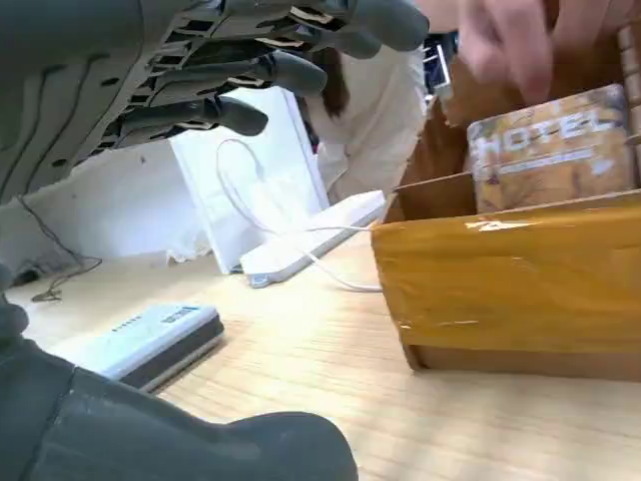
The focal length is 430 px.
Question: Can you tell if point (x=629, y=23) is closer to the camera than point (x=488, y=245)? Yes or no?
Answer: no

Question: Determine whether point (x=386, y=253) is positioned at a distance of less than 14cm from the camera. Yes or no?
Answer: no

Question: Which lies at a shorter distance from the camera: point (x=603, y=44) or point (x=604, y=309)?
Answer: point (x=604, y=309)

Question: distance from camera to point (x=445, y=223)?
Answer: 17.0cm

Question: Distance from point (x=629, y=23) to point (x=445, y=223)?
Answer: 14.6cm

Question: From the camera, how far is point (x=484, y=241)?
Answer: 16.1cm

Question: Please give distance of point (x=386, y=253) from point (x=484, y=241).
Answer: 4.2cm

